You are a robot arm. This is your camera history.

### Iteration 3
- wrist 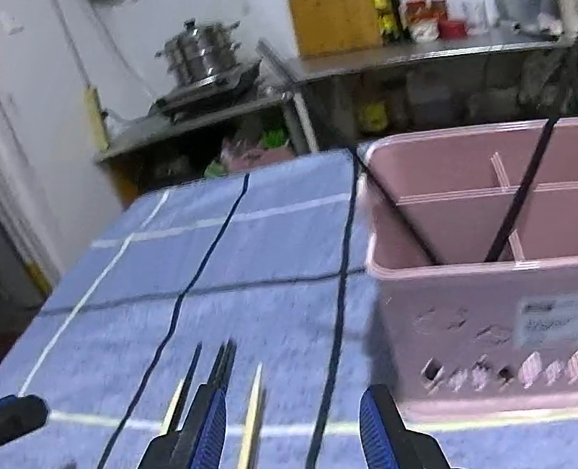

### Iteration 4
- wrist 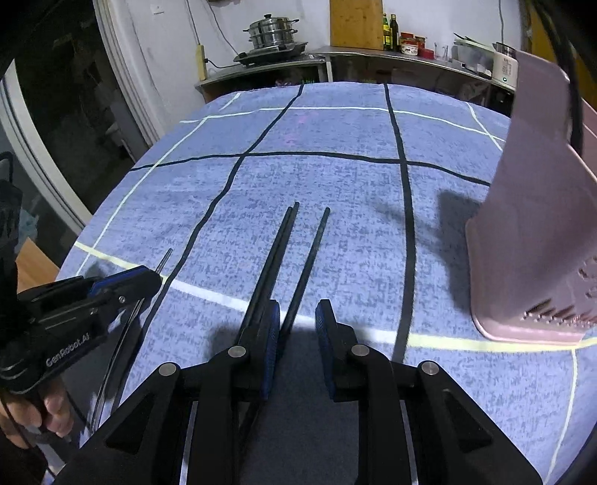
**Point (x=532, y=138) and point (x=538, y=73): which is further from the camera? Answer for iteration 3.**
point (x=538, y=73)

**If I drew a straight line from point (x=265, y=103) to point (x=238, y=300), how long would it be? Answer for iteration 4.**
14.1 in


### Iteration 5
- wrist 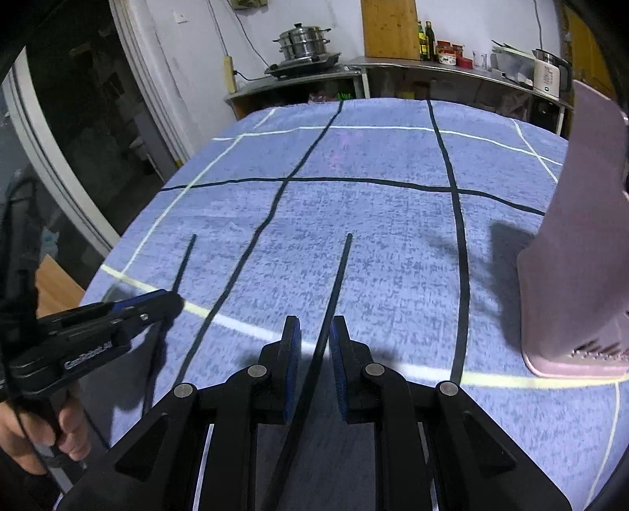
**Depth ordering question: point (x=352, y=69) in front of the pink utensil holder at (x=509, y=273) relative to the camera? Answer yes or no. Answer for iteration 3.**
no

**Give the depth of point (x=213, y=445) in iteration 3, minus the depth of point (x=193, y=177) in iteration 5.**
-8.5 in


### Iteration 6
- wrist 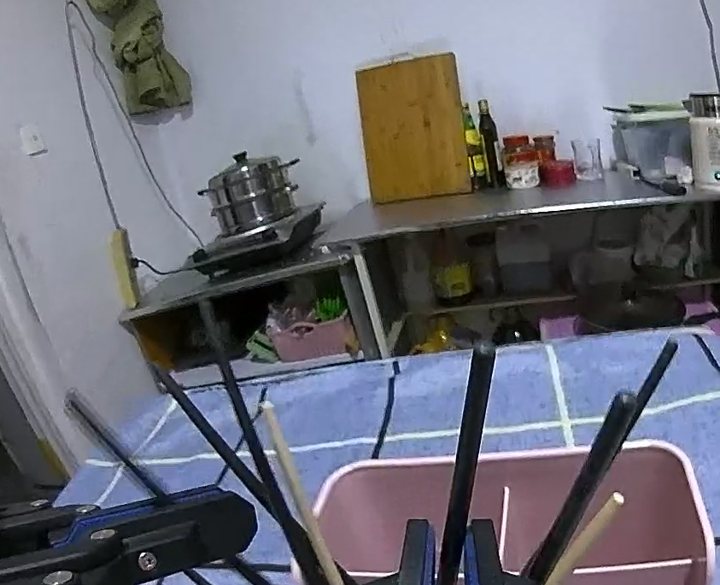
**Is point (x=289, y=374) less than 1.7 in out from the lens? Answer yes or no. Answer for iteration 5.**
no

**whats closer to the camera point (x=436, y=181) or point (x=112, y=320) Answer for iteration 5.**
point (x=112, y=320)

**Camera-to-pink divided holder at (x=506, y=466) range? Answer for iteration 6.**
7.8 in

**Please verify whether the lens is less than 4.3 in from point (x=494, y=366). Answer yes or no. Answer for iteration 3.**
no

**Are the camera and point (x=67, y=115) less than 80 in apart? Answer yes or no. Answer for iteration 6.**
yes

